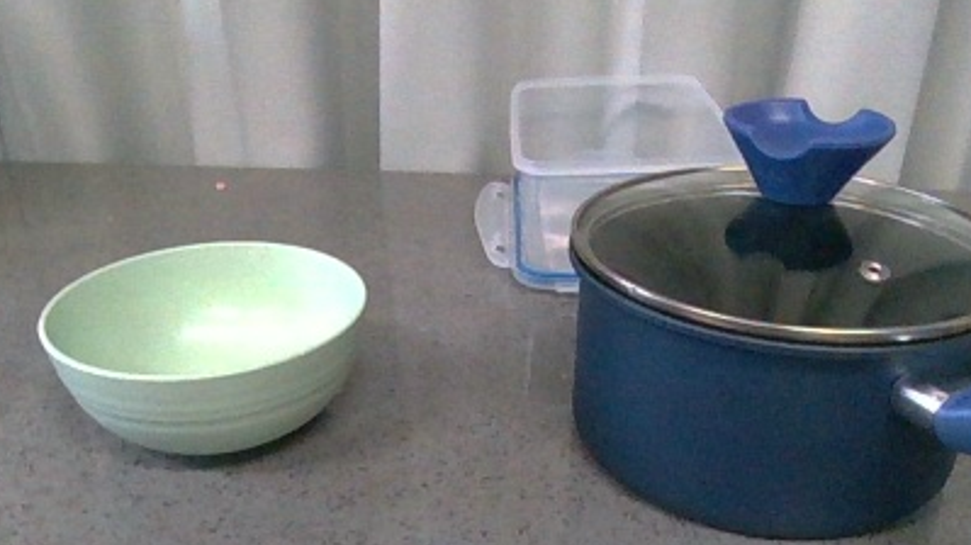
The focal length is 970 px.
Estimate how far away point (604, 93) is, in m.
0.719
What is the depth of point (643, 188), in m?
0.429
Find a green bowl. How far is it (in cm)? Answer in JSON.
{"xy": [205, 349], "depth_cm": 47.0}
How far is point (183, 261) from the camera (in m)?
0.464
